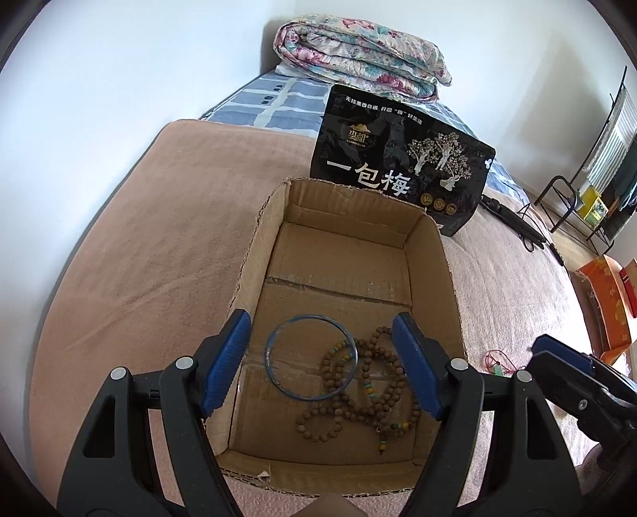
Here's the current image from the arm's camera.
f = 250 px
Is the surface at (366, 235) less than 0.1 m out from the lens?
no
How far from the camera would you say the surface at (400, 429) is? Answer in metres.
0.155 m
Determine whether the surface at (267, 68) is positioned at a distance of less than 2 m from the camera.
yes
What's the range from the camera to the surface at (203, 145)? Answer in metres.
0.346 m
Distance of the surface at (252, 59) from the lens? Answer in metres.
0.645 m
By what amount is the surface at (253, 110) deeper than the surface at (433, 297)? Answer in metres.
0.305 m
